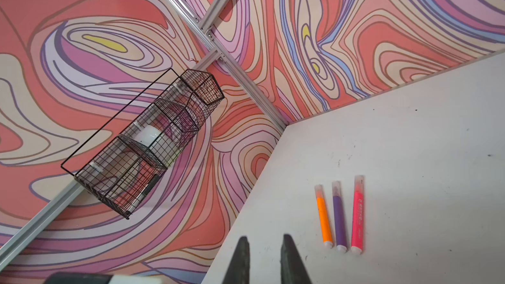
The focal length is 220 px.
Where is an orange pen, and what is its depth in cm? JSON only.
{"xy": [325, 225], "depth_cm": 38.8}
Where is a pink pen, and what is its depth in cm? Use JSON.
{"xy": [359, 179], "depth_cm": 40.6}
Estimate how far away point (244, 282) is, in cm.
6.8
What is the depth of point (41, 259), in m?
0.457
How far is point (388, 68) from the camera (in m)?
0.546
